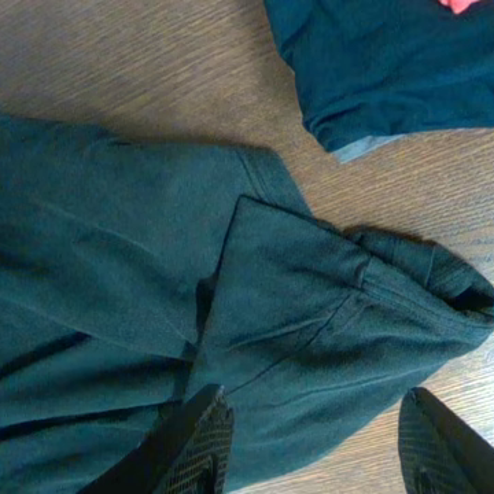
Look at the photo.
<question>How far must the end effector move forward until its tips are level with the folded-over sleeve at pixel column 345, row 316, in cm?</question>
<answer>16.2 cm</answer>
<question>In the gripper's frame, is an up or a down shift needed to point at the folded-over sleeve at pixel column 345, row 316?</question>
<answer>Down</answer>
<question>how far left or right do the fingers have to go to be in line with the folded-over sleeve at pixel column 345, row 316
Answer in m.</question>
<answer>Right by 0.019 m</answer>
